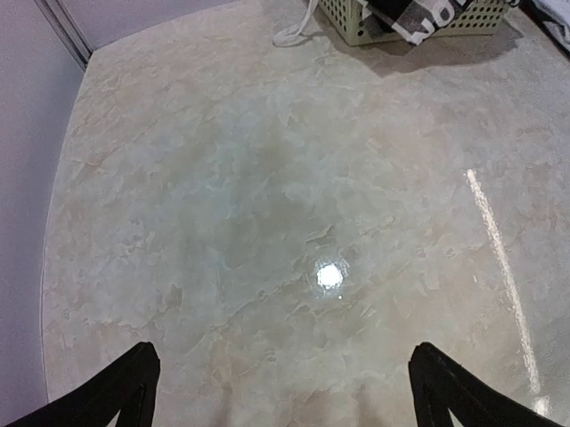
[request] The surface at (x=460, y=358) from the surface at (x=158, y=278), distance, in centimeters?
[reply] Roughly 26.7 cm
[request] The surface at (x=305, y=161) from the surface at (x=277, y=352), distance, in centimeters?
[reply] Roughly 17.2 cm
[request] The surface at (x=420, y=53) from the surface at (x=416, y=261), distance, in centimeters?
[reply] Roughly 27.8 cm
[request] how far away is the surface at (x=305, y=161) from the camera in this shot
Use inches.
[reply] Roughly 11.2 in
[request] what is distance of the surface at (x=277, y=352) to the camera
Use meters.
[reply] Roughly 0.218 m
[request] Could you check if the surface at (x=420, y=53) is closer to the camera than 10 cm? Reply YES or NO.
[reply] NO
